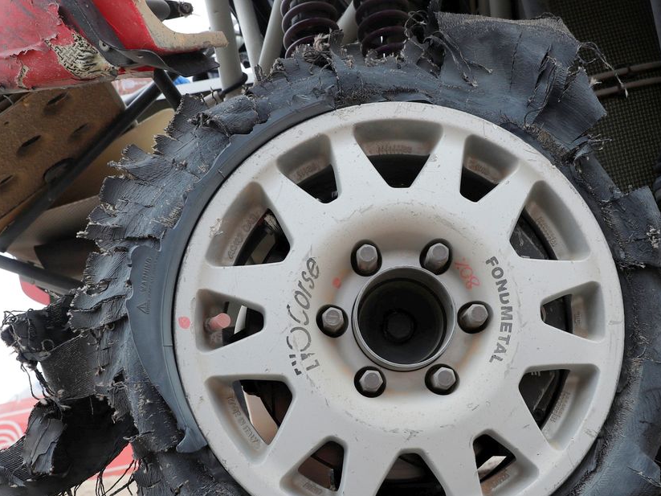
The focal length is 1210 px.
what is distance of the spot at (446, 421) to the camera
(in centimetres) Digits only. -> 106.4
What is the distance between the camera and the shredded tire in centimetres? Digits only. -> 111.5
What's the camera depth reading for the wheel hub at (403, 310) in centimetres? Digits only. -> 112.9
